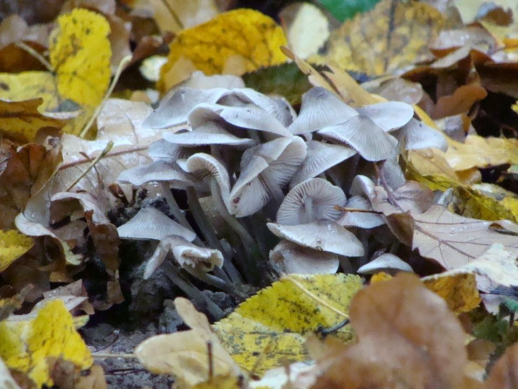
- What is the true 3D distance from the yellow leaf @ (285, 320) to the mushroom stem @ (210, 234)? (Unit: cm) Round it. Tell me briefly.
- 4 centimeters or so.
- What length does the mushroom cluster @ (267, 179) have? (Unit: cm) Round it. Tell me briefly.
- 9 centimeters or so.
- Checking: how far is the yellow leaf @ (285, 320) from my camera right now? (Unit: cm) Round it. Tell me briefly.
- I'd estimate 20 centimeters.
